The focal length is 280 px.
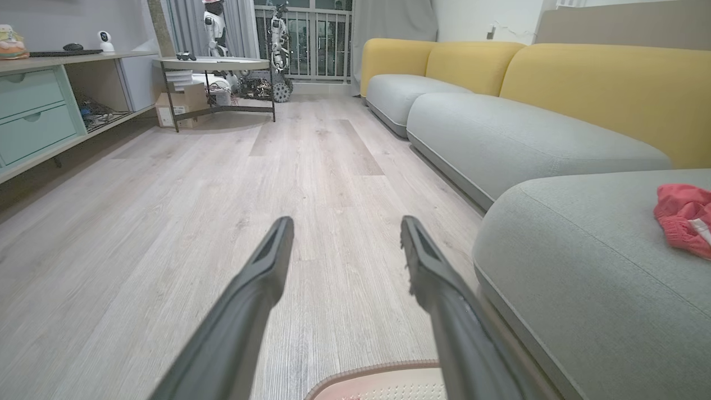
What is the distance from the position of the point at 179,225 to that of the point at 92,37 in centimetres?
179.0

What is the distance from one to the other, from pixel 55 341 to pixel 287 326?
1.693ft

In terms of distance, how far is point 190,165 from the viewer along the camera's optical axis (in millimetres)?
1429

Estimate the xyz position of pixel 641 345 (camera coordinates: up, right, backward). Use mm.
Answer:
(-196, 382, -350)

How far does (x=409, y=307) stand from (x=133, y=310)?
688 mm

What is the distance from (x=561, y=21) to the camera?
1.626 m

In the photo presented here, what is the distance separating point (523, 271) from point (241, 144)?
167.7cm

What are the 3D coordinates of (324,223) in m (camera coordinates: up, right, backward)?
(-0.087, -0.114, -1.023)

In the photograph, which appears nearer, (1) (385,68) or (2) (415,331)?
(2) (415,331)

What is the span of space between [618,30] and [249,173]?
2.019m

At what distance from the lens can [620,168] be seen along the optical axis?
2.731ft

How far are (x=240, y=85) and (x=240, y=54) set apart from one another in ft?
1.481

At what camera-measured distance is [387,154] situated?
1.700 metres

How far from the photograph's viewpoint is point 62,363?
1.766ft

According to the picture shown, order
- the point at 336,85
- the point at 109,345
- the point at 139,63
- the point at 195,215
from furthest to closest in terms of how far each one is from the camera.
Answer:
the point at 336,85
the point at 139,63
the point at 195,215
the point at 109,345

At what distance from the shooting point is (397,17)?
10.646 ft

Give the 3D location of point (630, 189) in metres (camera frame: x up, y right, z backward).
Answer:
(0.022, 0.566, -0.545)

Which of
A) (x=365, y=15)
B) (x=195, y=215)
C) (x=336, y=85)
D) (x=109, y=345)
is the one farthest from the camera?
(x=336, y=85)

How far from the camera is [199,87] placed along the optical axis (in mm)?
2023

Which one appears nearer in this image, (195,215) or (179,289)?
(179,289)

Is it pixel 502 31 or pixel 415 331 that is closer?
pixel 415 331

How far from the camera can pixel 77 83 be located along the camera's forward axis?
4.997ft

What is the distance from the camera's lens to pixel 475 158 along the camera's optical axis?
1.125 metres
